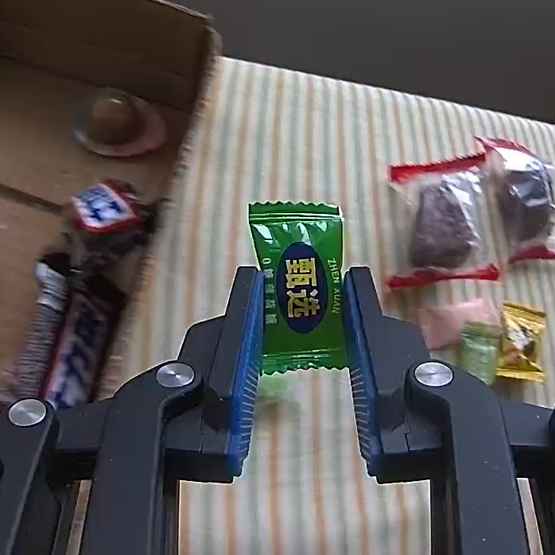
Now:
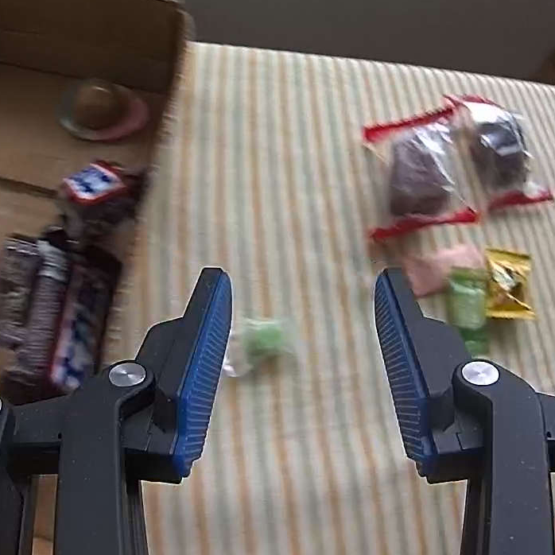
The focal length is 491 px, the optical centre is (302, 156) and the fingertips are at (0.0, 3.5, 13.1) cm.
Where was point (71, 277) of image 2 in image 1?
[70, 307]
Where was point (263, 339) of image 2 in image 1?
[265, 386]
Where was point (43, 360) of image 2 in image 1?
[34, 393]
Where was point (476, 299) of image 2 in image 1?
[488, 357]
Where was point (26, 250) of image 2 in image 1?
[25, 271]
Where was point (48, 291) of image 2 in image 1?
[44, 321]
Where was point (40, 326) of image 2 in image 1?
[32, 357]
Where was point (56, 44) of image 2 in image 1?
[76, 48]
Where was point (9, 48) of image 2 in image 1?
[26, 46]
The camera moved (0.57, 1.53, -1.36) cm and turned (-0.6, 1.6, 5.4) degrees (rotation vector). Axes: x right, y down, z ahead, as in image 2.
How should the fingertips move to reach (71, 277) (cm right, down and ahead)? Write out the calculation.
Match in image 1: (70, 307)
Lens distortion: too large to triangulate
Depth by eye ≈ 17.7 cm
Right of the camera ≈ -9.2 cm
Down from the camera ≈ 4.8 cm
From the fingertips = (right, down, depth) - fingertips = (-9.2, 4.8, 17.7) - (0.0, 3.5, 13.1) = (-9.2, 1.3, 4.6) cm
Between the fingers? no
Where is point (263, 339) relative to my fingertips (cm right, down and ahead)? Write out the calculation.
Match in image 1: (265, 386)
Lens distortion: too large to triangulate
Depth by eye ≈ 20.0 cm
Right of the camera ≈ -1.7 cm
Down from the camera ≈ 7.8 cm
From the fingertips = (right, down, depth) - fingertips = (-1.7, 7.8, 20.0) - (0.0, 3.5, 13.1) = (-1.7, 4.3, 6.9) cm
Between the fingers? no
